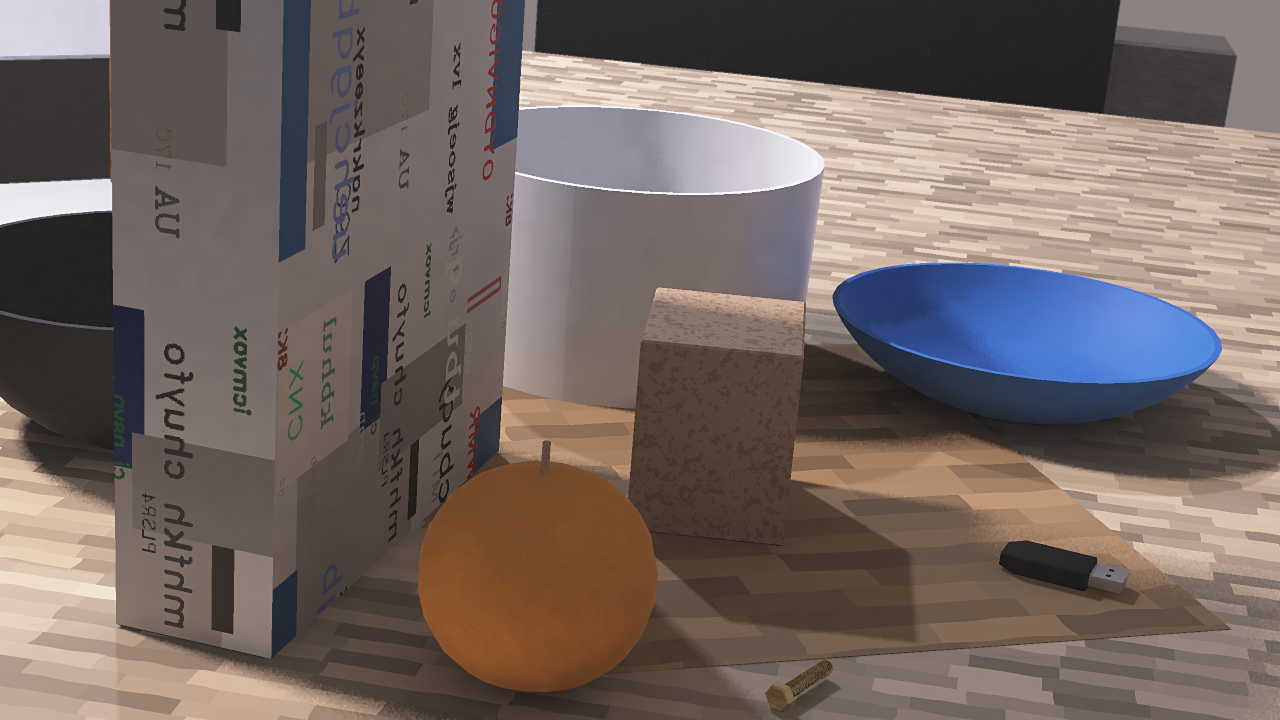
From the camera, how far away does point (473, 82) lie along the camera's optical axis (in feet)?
2.28

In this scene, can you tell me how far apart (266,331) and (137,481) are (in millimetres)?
70

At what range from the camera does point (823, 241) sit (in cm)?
113.1

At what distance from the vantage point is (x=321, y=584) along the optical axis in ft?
2.10

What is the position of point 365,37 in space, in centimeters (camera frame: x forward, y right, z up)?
(60.2, -8.3, 9.7)

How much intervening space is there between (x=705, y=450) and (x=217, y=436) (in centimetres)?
19.2

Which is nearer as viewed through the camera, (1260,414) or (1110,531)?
(1110,531)

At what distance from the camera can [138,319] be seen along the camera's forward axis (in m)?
0.59

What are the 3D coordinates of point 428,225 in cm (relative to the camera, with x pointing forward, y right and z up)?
(67.6, -7.2, 4.6)

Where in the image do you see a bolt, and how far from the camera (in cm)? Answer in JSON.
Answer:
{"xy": [796, 686], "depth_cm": 61.1}

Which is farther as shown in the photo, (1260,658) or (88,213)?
(88,213)

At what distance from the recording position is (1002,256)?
1130mm

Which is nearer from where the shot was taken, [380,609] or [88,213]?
[380,609]

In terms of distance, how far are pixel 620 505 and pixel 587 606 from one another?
3.5 centimetres

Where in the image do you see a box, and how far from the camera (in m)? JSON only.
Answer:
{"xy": [717, 415], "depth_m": 0.708}

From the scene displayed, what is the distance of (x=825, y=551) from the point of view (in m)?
0.72

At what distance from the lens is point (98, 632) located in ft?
2.04

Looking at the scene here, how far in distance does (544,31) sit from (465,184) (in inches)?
53.71

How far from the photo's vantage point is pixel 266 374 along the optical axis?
58.2cm
